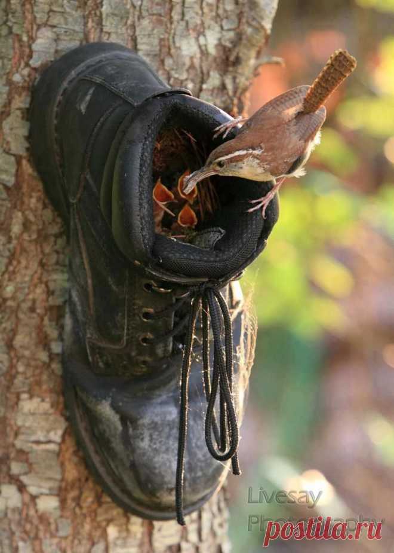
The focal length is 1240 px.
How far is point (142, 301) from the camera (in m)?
0.70
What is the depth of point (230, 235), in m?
0.66
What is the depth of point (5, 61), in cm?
74.2
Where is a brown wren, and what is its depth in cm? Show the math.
Pixel: (276, 134)
Edges: (187, 193), (355, 63)
Span in the image = √((355 - 187)² + (193 - 63)²) = 212 px
Real span ≈ 12.9 cm
Distance from the camera = focal length × real span / span in the image = 1240 × 12.9 / 212 = 75.5 cm
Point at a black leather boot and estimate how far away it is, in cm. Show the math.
Pixel: (145, 283)
Edges: (109, 43), (181, 520)
Span in the image = √((181 - 109)² + (520 - 43)²) = 482 px
Real span ≈ 27.6 cm
Distance from the camera = focal length × real span / span in the image = 1240 × 27.6 / 482 = 71.0 cm
